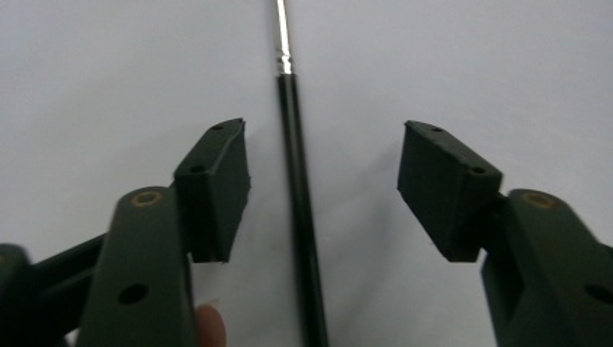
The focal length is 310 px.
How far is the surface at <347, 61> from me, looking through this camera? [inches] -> 5 in
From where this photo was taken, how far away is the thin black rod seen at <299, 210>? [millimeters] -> 112 mm
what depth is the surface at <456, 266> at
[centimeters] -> 12 cm
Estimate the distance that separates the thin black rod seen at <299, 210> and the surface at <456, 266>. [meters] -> 0.06 m
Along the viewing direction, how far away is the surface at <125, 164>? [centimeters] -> 11 cm
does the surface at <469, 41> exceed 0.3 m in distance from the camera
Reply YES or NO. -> NO
